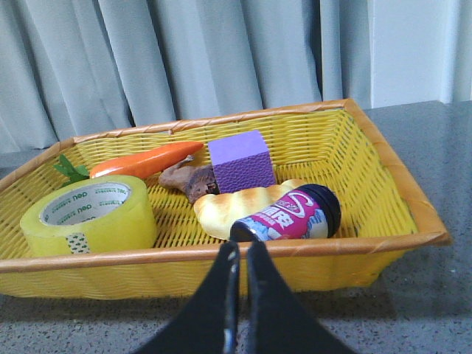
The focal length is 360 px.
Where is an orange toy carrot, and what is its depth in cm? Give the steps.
Location: (141, 165)
Edges: (144, 152), (150, 175)
Span in the image = √((150 - 144)² + (175 - 152)²) = 24 px
Physical span ≈ 3.0 cm
Distance = focal length × physical span / span in the image = 360 × 3.0 / 24 = 45.0 cm
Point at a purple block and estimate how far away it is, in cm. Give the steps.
Location: (241, 162)
Edges: (214, 170), (269, 156)
Span in the image = √((269 - 214)² + (170 - 156)²) = 57 px
Physical span ≈ 5.7 cm
Distance = focal length × physical span / span in the image = 360 × 5.7 / 57 = 36.0 cm
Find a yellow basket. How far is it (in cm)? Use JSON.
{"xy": [325, 143], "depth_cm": 44.5}
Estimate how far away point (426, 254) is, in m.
0.288
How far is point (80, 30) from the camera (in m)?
0.595
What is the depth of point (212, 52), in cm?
60.6
